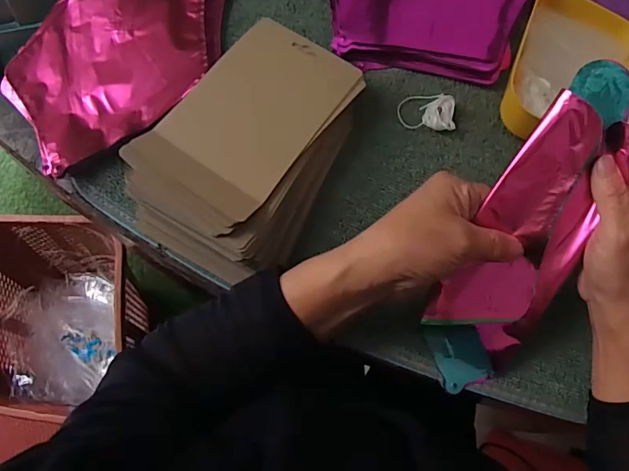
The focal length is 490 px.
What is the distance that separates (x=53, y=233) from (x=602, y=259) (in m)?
0.976

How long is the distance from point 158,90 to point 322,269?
238mm

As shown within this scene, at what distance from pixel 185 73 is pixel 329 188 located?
0.563 feet

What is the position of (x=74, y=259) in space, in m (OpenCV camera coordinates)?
(-0.563, 0.074, 1.031)

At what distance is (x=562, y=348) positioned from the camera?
14.98 inches

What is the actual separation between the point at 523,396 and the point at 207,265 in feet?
0.900

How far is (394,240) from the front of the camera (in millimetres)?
302

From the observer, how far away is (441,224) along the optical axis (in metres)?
0.302

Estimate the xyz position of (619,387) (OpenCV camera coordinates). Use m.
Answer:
(0.219, 0.127, 0.307)

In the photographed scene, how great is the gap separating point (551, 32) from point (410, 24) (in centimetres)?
15.0

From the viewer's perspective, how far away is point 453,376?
0.375 metres

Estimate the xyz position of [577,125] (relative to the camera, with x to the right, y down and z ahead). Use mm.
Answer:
(171, -71, 281)

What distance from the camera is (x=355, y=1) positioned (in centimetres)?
45.4

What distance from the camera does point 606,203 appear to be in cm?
28.0

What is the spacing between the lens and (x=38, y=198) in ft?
3.959

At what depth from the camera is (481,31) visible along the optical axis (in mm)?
454

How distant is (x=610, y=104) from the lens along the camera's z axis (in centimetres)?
27.7
